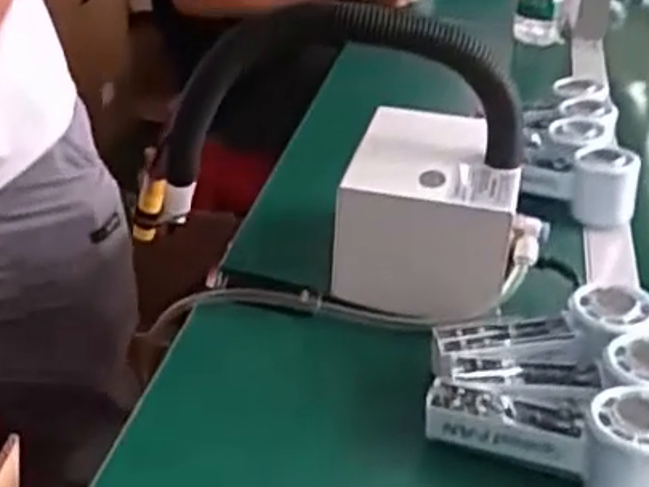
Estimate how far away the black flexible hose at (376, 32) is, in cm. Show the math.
Endpoints: (164, 141), (522, 121)
Real size: about 27.2 cm
Apparent size = sqrt((522 - 164)^2 + (141 - 121)^2) = 359 px
Focal length: about 930 px
Distance from the camera = focal length * real size / apparent size = 930 * 27.2 / 359 = 70.5 cm
